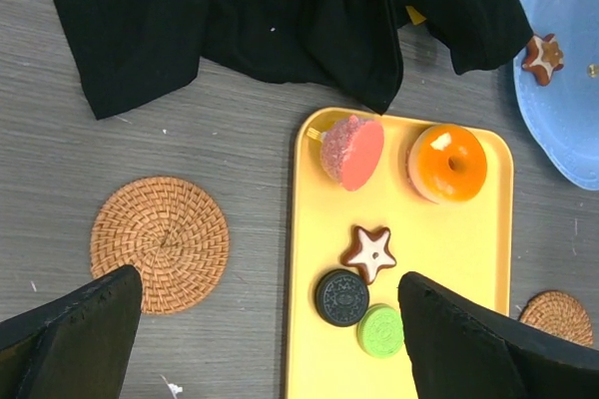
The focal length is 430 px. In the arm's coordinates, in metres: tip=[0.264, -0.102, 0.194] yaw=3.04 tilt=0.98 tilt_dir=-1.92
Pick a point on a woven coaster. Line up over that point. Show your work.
Woven coaster: at (161, 224)
Going straight down, the gripper lands at: (186, 266)
Offset right in the image ≈ -0.019 m
Offset up in the image ≈ 0.029 m
Image right, in the arm's axes = (cos(yaw), sin(yaw)) = (cos(3.04), sin(3.04)) = (-0.995, 0.101)
Image up, in the arm's axes = (-sin(yaw), cos(yaw)) = (-0.101, -0.995)
Move = offset right * image right + offset up * image up = -0.019 * (-0.995, 0.101) + 0.029 * (-0.101, -0.995) = (0.016, -0.031) m
Target = tip + move = (0.264, -0.102) + (0.016, -0.031) = (0.280, -0.133) m
Length of the move = sqrt(0.016^2 + (-0.031)^2) = 0.035 m
Lined up already (within 0.02 m)? 0.035 >= 0.02, so no
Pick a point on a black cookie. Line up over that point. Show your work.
Black cookie: at (340, 289)
Going straight down, the gripper lands at: (186, 266)
Offset right in the image ≈ 0.120 m
Offset up in the image ≈ -0.019 m
Image right, in the arm's axes = (cos(yaw), sin(yaw)) = (cos(3.04), sin(3.04)) = (-0.995, 0.101)
Image up, in the arm's axes = (-sin(yaw), cos(yaw)) = (-0.101, -0.995)
Move = offset right * image right + offset up * image up = 0.120 * (-0.995, 0.101) + (-0.019) * (-0.101, -0.995) = (-0.117, 0.031) m
Target = tip + move = (0.264, -0.102) + (-0.117, 0.031) = (0.147, -0.071) m
Length of the move = sqrt((-0.117)^2 + 0.031^2) = 0.121 m
Lined up already (within 0.02 m)? 0.121 >= 0.02, so no
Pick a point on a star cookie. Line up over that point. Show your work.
Star cookie: at (366, 255)
Going straight down, the gripper lands at: (186, 266)
Offset right in the image ≈ 0.144 m
Offset up in the image ≈ 0.009 m
Image right, in the arm's axes = (cos(yaw), sin(yaw)) = (cos(3.04), sin(3.04)) = (-0.995, 0.101)
Image up, in the arm's axes = (-sin(yaw), cos(yaw)) = (-0.101, -0.995)
Move = offset right * image right + offset up * image up = 0.144 * (-0.995, 0.101) + 0.009 * (-0.101, -0.995) = (-0.144, 0.006) m
Target = tip + move = (0.264, -0.102) + (-0.144, 0.006) = (0.120, -0.096) m
Length of the move = sqrt((-0.144)^2 + 0.006^2) = 0.144 m
Lined up already (within 0.02 m)? 0.144 >= 0.02, so no
